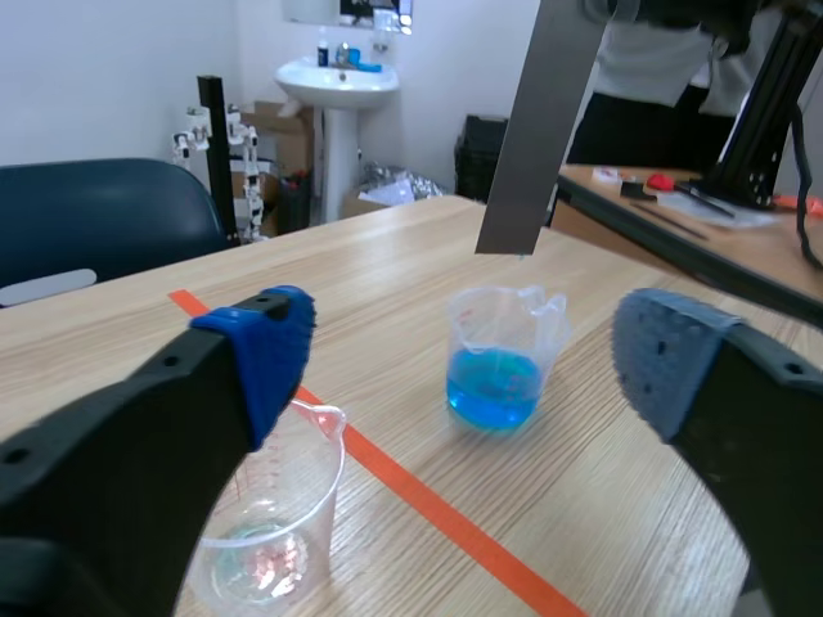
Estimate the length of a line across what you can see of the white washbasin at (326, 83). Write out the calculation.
True span ≈ 53.7 cm
Edges: (275, 78), (394, 91)
Span in pixels = √((394 - 275)² + (91 - 78)²) = 120 px
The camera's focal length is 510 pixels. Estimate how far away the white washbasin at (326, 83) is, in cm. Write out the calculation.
Depth = focal length · true span / span in pixels = 510 · 53.7 / 120 = 228.2 cm
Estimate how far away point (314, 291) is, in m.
0.570
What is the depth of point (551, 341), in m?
0.391
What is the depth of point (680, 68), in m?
1.133
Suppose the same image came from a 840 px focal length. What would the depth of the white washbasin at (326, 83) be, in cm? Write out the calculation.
Depth = focal length · true span / span in pixels = 840 · 53.7 / 120 = 375.9 cm
